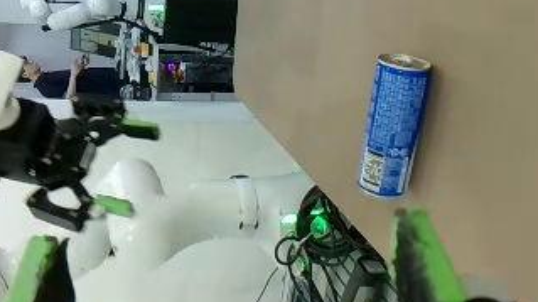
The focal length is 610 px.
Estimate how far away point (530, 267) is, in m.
0.41
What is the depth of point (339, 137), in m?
0.75
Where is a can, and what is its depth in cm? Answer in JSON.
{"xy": [393, 125], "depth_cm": 55.2}
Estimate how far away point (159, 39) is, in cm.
312.5
